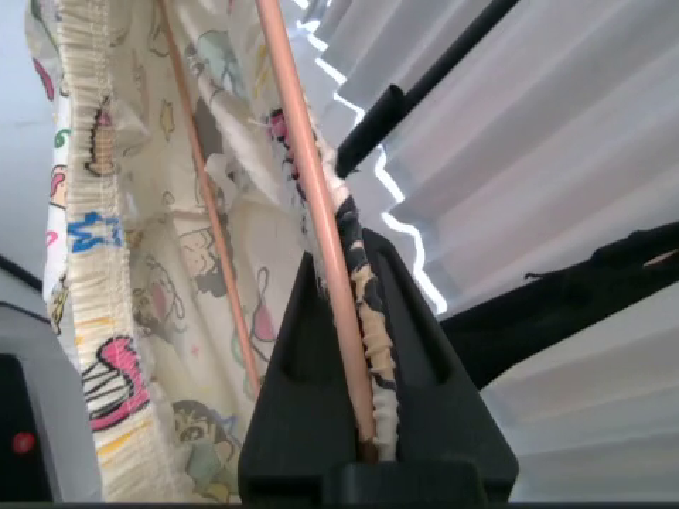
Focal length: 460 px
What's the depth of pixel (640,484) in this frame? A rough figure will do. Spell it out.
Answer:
One thousand one hundred sixteen millimetres.
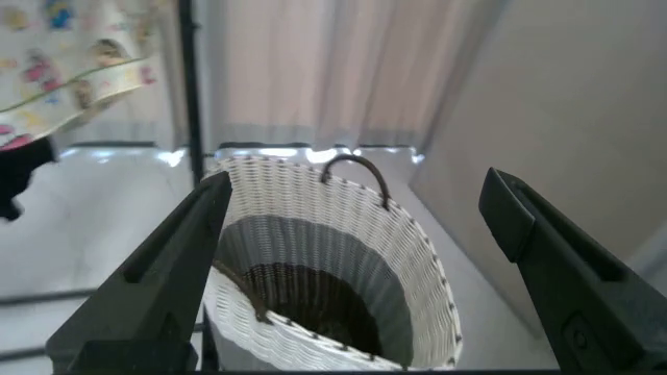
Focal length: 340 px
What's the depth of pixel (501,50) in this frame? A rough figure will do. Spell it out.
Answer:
One thousand one hundred nineteen millimetres.
